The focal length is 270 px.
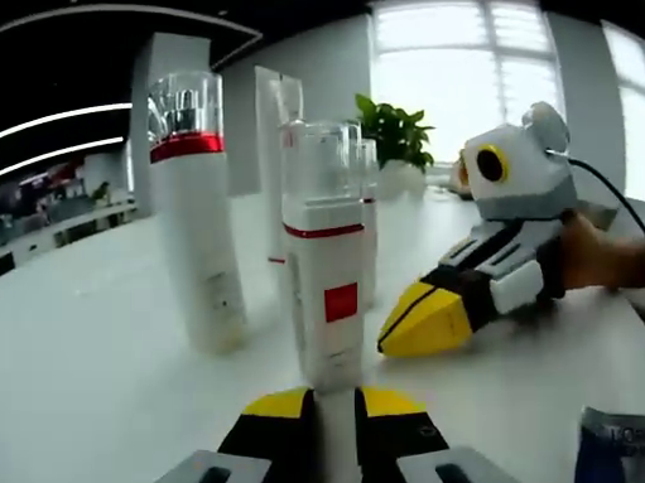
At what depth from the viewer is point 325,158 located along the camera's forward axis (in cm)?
8.9

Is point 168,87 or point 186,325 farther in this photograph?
point 186,325

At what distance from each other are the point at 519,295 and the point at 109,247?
66.8 cm

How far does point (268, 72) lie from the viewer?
0.573ft

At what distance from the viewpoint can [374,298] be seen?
21.1 cm

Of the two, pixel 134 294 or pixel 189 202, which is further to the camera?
pixel 134 294

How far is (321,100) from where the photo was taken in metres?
2.469

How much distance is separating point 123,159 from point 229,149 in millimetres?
2656

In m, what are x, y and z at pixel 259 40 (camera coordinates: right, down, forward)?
(-0.804, -2.578, 2.633)

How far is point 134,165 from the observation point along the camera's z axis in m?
2.343

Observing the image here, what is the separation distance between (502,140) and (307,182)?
0.458ft

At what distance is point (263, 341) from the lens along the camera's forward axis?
166 mm

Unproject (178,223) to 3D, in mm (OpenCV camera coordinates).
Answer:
(-77, -11, 128)

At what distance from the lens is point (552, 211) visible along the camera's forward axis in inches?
4.77

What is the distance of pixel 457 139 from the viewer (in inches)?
75.28

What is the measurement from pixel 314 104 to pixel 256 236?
8.273ft

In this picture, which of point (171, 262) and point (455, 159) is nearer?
point (171, 262)

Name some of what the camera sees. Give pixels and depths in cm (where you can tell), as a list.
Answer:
- dark packet (626, 478)
- pump bottle (323, 264): 9.6 cm
- tube (274, 163): 19.4 cm
- potted plant (396, 143): 81.8 cm
- tall red-banded bottle (195, 212): 13.0 cm
- white table (75, 377)
